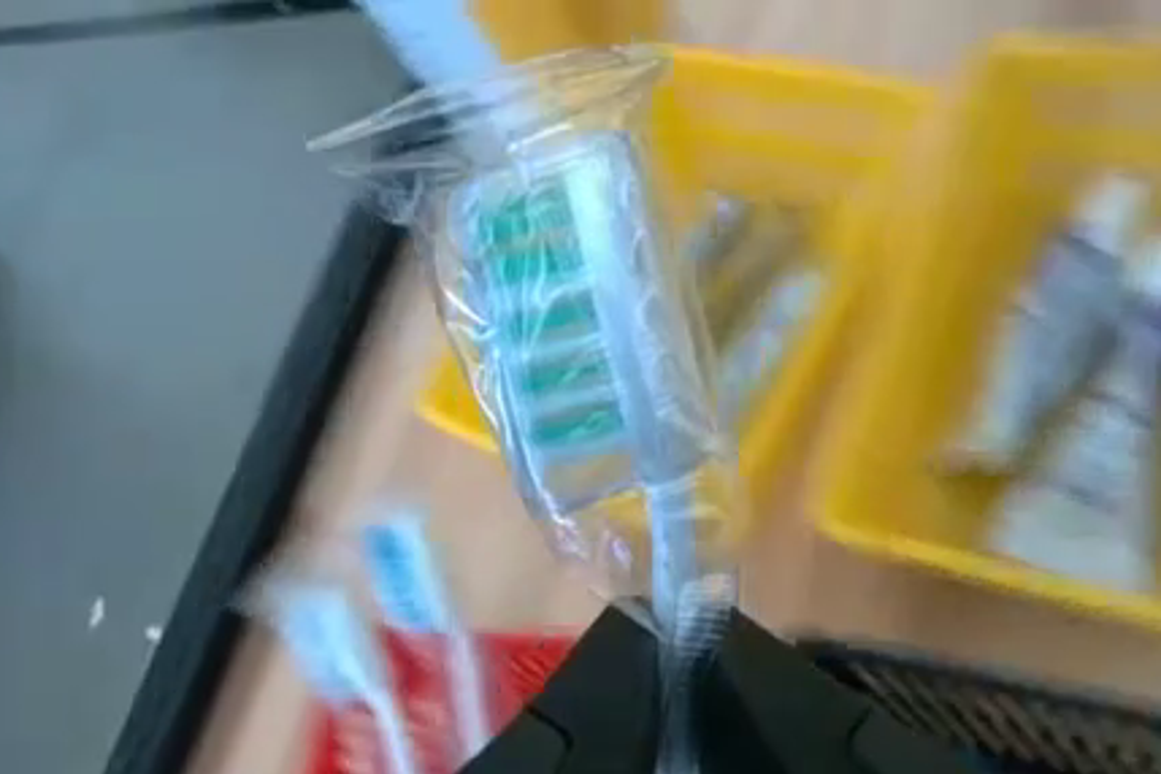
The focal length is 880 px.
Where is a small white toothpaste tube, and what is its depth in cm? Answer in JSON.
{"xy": [1054, 336], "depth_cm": 24.4}
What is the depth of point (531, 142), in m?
0.099
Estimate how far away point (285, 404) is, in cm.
37.7
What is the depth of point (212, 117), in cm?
202.4
